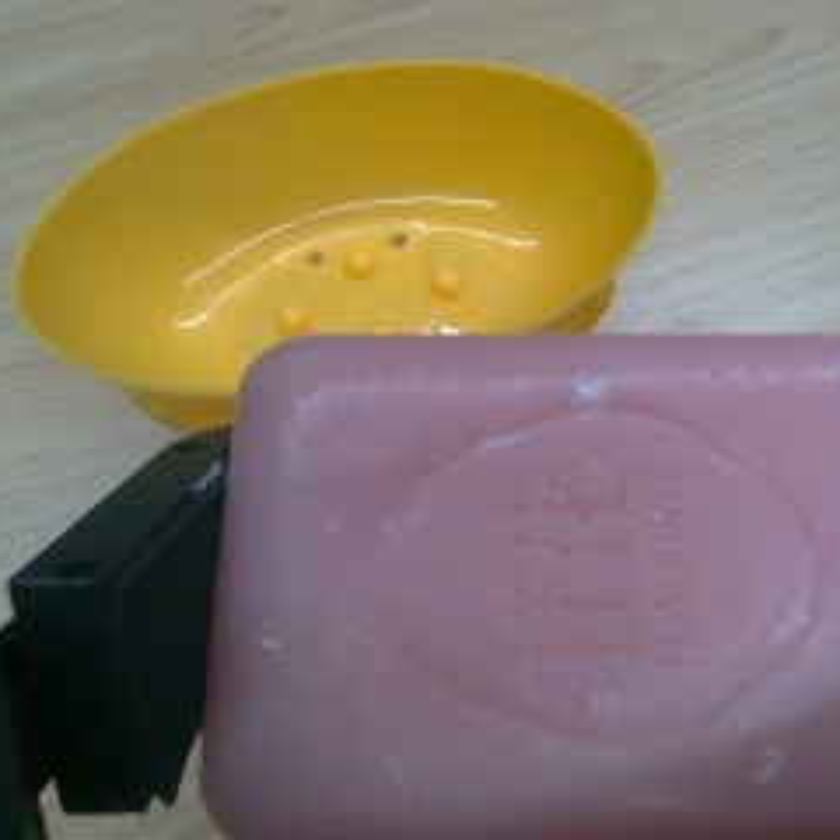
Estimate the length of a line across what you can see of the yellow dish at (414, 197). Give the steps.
Physical size ~ 12.7 cm
Edges: (19, 309), (650, 150)
Size in pixels = sqrt((650 - 19)**2 + (309 - 150)**2) = 651 px
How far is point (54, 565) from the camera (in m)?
0.063
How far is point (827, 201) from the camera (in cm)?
22.8
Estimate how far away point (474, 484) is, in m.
0.073
